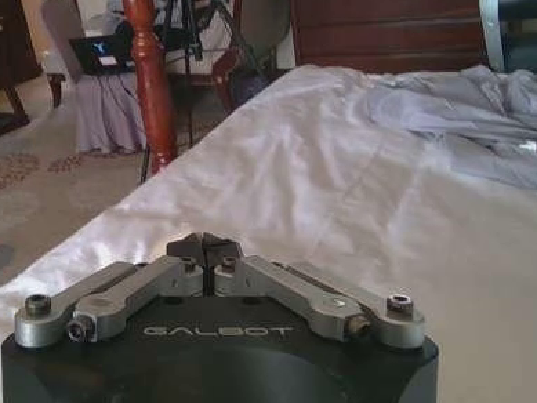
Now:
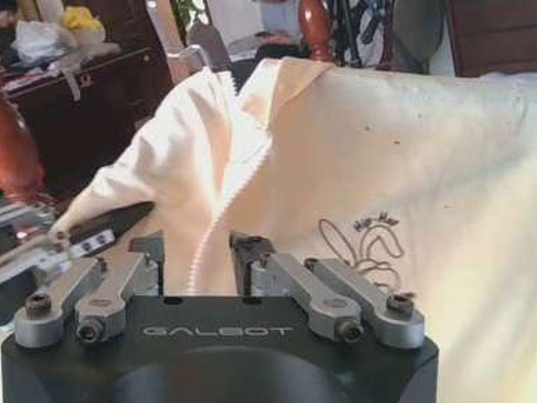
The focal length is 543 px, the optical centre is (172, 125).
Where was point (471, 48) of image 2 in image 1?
[309, 40]
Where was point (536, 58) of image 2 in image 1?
[362, 53]
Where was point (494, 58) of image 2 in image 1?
[328, 50]
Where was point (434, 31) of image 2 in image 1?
[281, 20]
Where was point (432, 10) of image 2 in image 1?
[279, 1]
